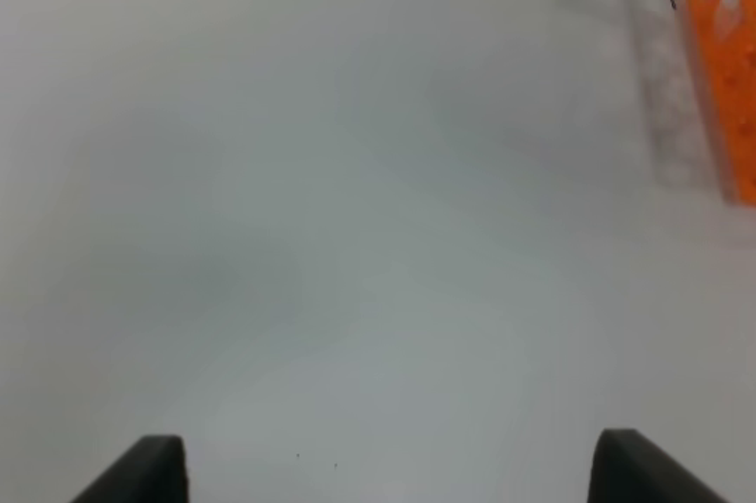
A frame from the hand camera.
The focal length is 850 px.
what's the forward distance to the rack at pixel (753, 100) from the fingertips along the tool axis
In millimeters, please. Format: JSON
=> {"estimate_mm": 355}
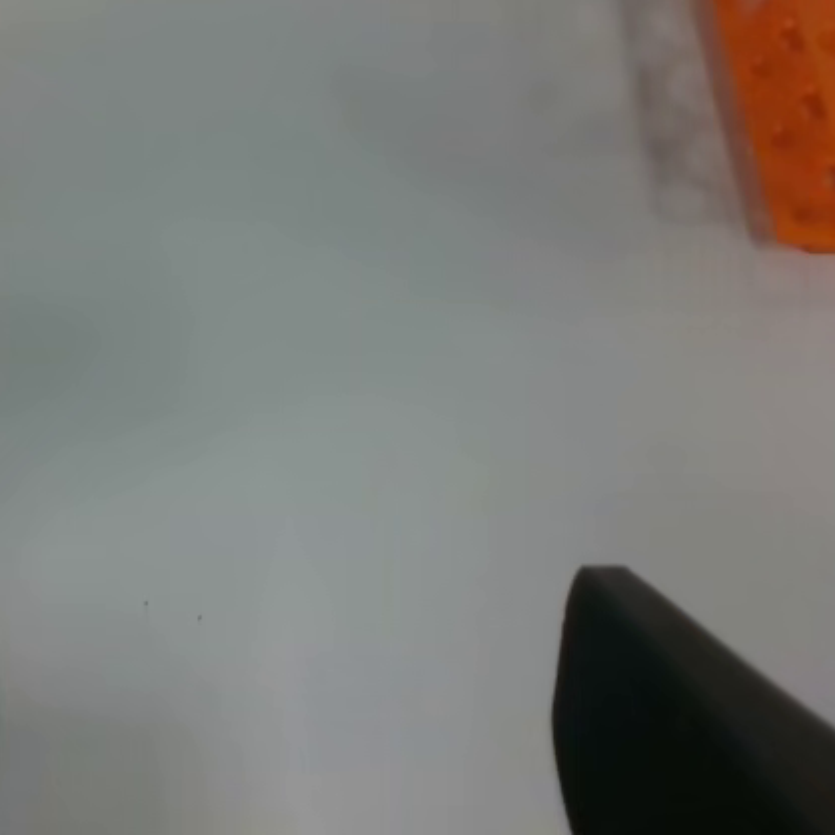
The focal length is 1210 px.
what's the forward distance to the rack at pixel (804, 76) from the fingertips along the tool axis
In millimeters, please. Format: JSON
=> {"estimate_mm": 355}
